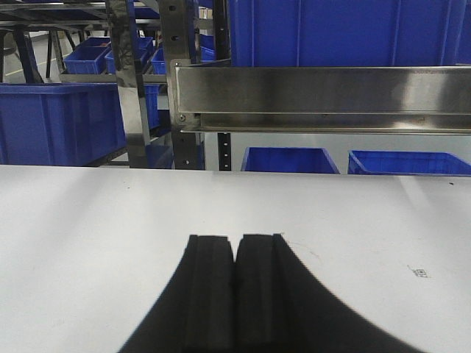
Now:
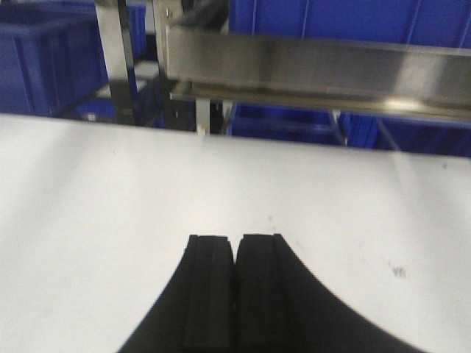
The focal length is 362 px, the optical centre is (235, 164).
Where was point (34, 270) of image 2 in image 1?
[48, 285]
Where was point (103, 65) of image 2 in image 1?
[120, 128]
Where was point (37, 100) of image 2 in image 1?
[57, 157]
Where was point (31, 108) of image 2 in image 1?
[51, 162]
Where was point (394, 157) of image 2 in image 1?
[400, 178]
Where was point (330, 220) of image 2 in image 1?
[343, 232]
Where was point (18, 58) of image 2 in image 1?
[43, 117]
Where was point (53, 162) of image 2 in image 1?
[70, 198]
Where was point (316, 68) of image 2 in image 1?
[313, 96]
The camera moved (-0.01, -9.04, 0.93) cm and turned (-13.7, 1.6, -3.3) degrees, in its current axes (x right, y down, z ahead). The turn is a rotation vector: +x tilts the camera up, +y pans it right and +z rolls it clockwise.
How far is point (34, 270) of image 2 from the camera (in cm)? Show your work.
In image 1: (48, 285)
Lens distortion: small
Corrected for the turn = (48, 285) rotated by (13.7, -1.6, 3.3) degrees = (40, 185)
Parallax in y = 185 − 270 = -85 px
Pixels from centre = 185 − 164 = 21 px
Depth = (focal length × move down − pixels from centre × move ahead) / parallax = (362 × (-9.04) − 21 × 0.93) / (-85) = (-3272.48 − 19.53) / (-85) = -3292.01 / (-85) = 38.7 cm
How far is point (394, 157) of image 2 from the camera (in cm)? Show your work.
In image 1: (400, 178)
Lens distortion: small
Corrected for the turn = (400, 178) rotated by (13.7, -1.6, 3.3) degrees = (392, 100)
Parallax in y = 100 − 157 = -57 px
Pixels from centre = 100 − 164 = -64 px
Depth = (focal length × move down − pixels from centre × move ahead) / parallax = (362 × (-9.04) − (-64) × 0.93) / (-57) = (-3272.48 − (-59.52)) / (-57) = -3212.96 / (-57) = 56.4 cm
